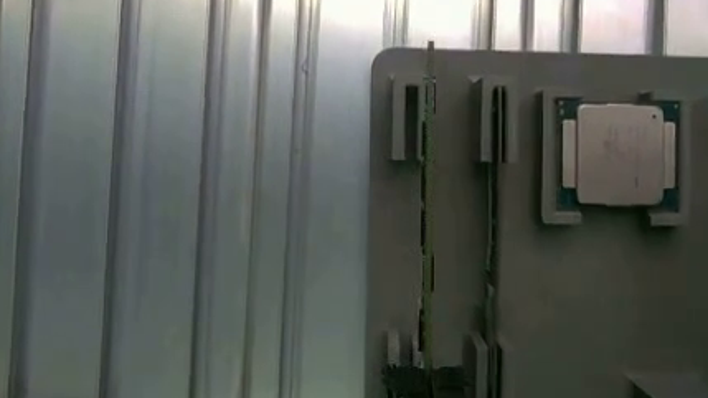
Let's figure out how wide the square silver processor chip is. In centimetres, please. Round it. Answer: 4 cm
Find the distance between the square silver processor chip and the camera. In centimetres, please. Round it. Answer: 27 cm
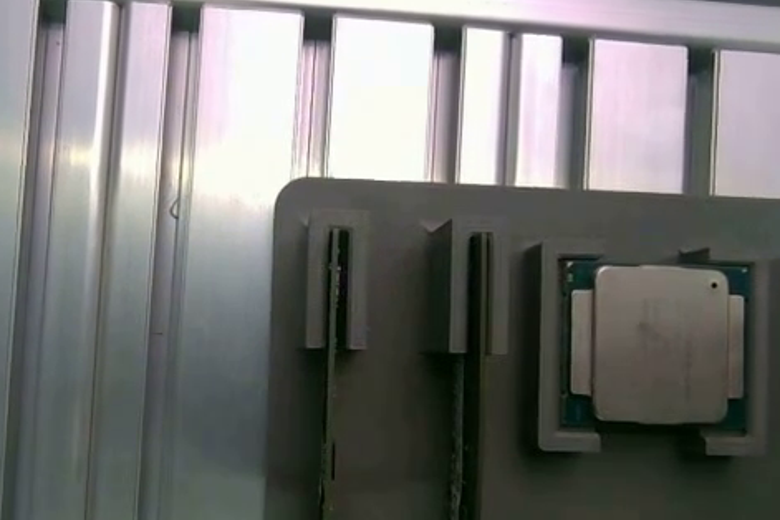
Find the distance between the grey holder block @ (325, 217) and the camera. In centimetres, please. Round it. Answer: 17 cm
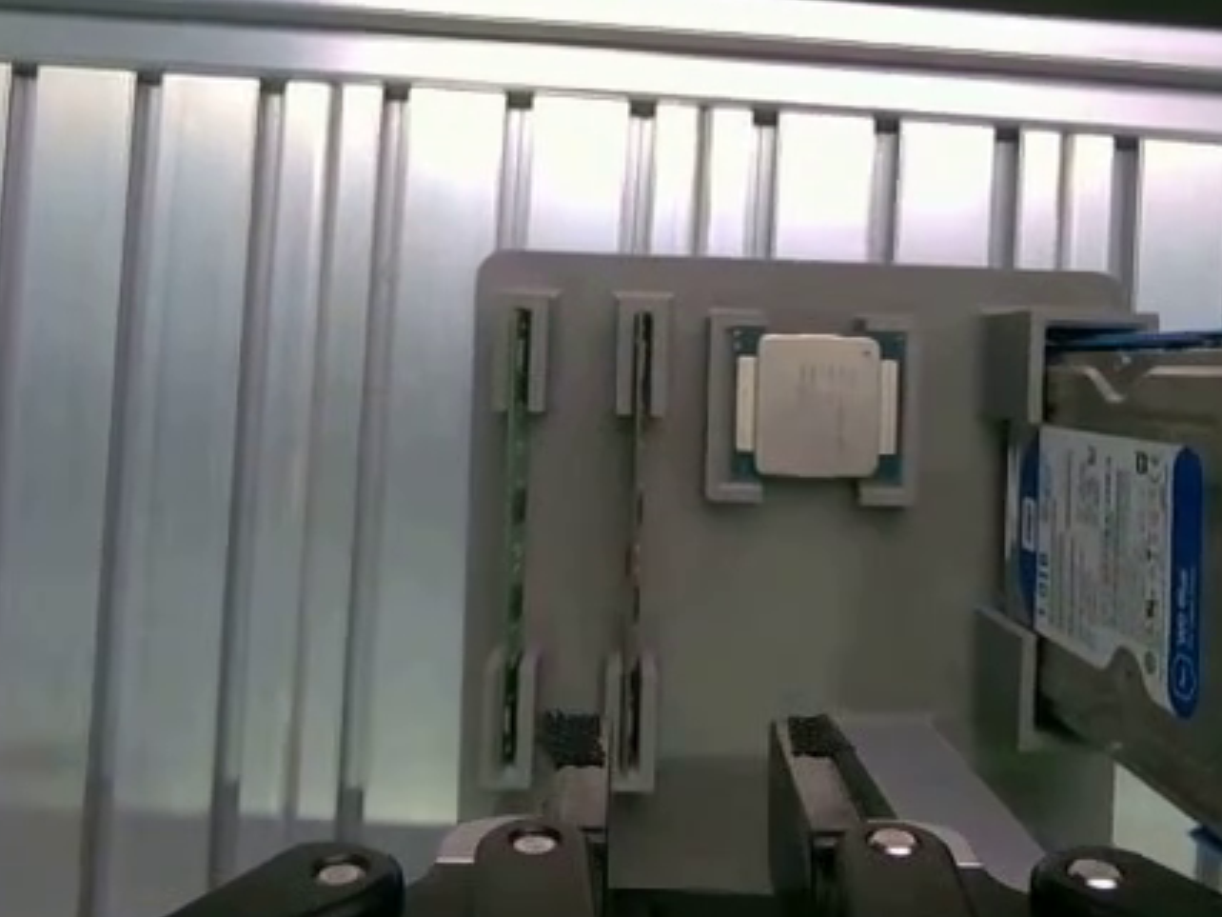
Find the distance between the hard drive and the camera. In centimetres, please. Round it. Answer: 23 cm
